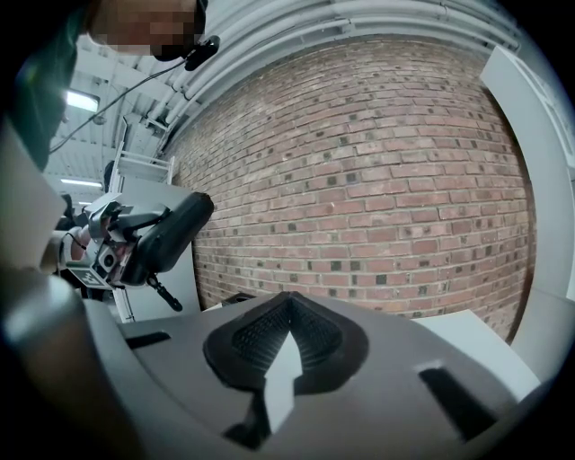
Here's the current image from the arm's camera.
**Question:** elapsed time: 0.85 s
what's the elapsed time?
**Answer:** 0.85 s

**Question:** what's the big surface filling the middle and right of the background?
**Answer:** It's a brick wall.

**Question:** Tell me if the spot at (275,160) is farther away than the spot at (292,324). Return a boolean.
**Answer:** true

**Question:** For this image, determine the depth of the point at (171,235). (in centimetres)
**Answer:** approx. 14.9 centimeters

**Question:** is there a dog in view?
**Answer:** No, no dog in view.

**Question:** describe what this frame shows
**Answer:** A fisheye wrist-camera view with dark ridged gripper fingers at the bottom, a brick wall behind, black and white equipment on the left, and part of a person with a blurred face at the top left.

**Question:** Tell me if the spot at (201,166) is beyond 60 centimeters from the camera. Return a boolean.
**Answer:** true

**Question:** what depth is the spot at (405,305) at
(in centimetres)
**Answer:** approx. 39.3 centimeters

